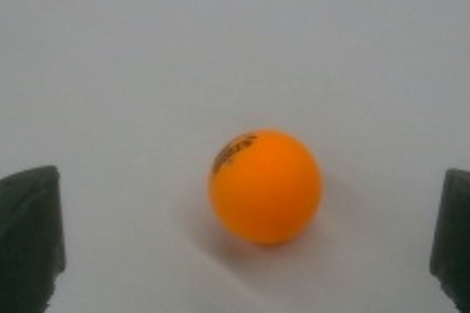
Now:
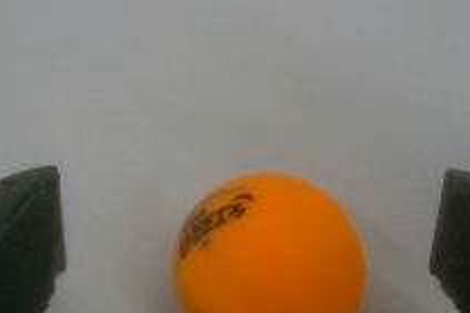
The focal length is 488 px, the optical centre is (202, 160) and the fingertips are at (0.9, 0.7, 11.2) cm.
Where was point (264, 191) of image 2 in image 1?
[266, 138]
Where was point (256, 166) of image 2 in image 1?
[260, 127]
